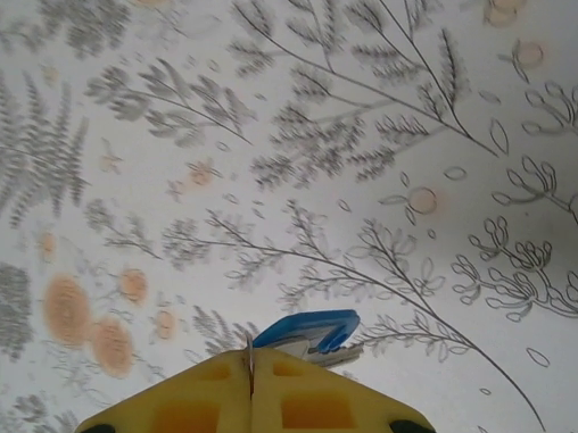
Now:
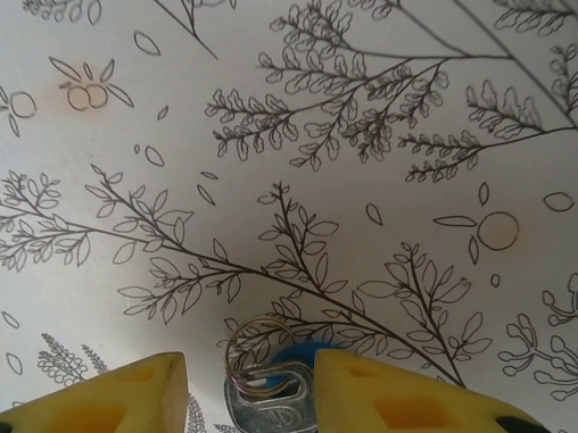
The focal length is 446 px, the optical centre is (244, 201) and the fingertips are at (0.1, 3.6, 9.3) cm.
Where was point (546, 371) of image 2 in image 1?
[495, 297]
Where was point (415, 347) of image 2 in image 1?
[393, 289]
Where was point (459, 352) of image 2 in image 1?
[424, 290]
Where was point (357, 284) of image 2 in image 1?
[345, 251]
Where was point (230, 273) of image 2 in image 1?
[276, 255]
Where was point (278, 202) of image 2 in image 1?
[292, 210]
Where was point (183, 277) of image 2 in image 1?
[254, 262]
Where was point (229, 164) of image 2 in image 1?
[266, 194]
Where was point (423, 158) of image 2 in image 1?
[362, 167]
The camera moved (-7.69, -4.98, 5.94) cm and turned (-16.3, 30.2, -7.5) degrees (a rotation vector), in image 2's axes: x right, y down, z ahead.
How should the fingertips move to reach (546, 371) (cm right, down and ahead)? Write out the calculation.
Match in image 1: (495, 297)
Lens distortion: small
Without the rotation = (495, 297) rotated by (16.3, -30.2, 7.5) degrees = (230, 175)
Parallax in x = 230 - 546 = -316 px
Pixels from centre = 230 - 244 = -14 px
Depth = (focal length * move right - pixels from centre * move ahead) / parallax = (446 * (-7.69) - (-14) * 5.94) / (-316) = (-3429.74 - (-83.16)) / (-316) = -3346.58 / (-316) = 10.6 cm
Right of the camera = (x - centre x) * depth / focal length = (546 - 244) * 10.6 / 446 = 7.2 cm
Down from the camera = (y - centre y) * depth / focal length = (371 - 201) * 10.6 / 446 = 4.0 cm
From the fingertips = (right, down, depth) - fingertips = (7.2, 4.0, 10.6) - (0.1, 3.6, 9.3) = (7.1, 0.4, 1.3) cm
Between the fingers? no
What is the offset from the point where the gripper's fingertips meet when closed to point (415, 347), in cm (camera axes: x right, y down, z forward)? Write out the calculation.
Match in image 1: (393, 289)
Lens distortion: small
Without the rotation = (393, 289) rotated by (16.3, -30.2, 7.5) degrees = (146, 160)
Parallax in x = 146 - 415 = -269 px
Pixels from centre = 146 - 244 = -98 px
Depth = (focal length * move right - pixels from centre * move ahead) / parallax = (446 * (-7.69) - (-98) * 5.94) / (-269) = (-3429.74 - (-582.12)) / (-269) = -2847.62 / (-269) = 10.6 cm
Right of the camera = (x - centre x) * depth / focal length = (415 - 244) * 10.6 / 446 = 4.1 cm
Down from the camera = (y - centre y) * depth / focal length = (347 - 201) * 10.6 / 446 = 3.5 cm
From the fingertips = (right, down, depth) - fingertips = (4.1, 3.5, 10.6) - (0.1, 3.6, 9.3) = (4.0, -0.1, 1.3) cm
Between the fingers? maybe
